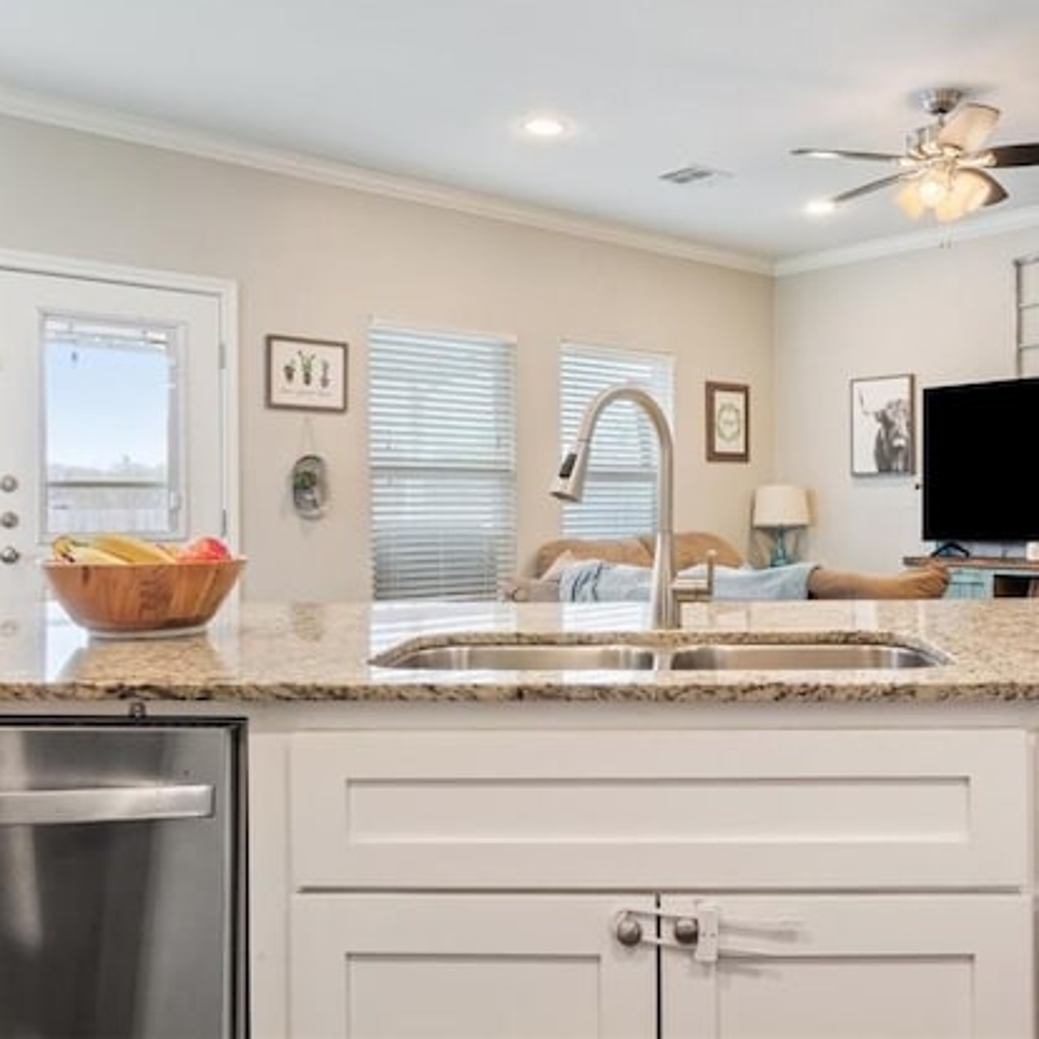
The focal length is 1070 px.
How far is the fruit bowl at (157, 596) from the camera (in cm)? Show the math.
Edge pixels: (44, 573), (243, 571)
Actual size ≈ 29.7 cm
Apparent size = √((243 - 44)² + (573 - 571)²) = 199 px
Depth = focal length × actual size / apparent size = 1070 × 29.7 / 199 = 159.7 cm
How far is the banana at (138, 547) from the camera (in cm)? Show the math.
Edge pixels: (90, 542), (175, 558)
Actual size ≈ 13.6 cm
Apparent size = √((175 - 90)² + (558 - 542)²) = 86 px
Depth = focal length × actual size / apparent size = 1070 × 13.6 / 86 = 169.2 cm
